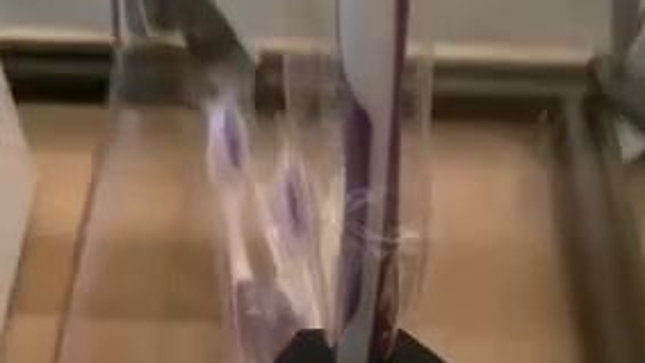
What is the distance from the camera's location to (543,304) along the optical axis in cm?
26.8

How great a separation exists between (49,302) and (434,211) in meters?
0.15

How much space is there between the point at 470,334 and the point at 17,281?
16.7 cm

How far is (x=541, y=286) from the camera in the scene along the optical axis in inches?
10.70

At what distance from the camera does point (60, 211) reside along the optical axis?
286 mm

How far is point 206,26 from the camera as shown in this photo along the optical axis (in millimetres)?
308

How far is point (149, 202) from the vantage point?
28.8 cm

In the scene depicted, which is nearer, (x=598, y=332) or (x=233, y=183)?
(x=598, y=332)

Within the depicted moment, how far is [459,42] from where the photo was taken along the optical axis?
12.81 inches

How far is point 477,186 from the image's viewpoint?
291mm

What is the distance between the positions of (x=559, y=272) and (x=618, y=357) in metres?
0.04

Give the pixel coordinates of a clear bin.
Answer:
(160, 275)

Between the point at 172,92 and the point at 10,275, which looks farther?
the point at 172,92

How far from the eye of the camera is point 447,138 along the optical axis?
0.30 metres

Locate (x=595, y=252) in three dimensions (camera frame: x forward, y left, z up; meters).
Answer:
(0.268, -0.098, -0.026)

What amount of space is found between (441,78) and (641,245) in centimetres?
10.1

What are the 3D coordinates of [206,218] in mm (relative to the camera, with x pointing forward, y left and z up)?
(284, 45, -14)

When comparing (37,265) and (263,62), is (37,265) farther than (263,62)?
No
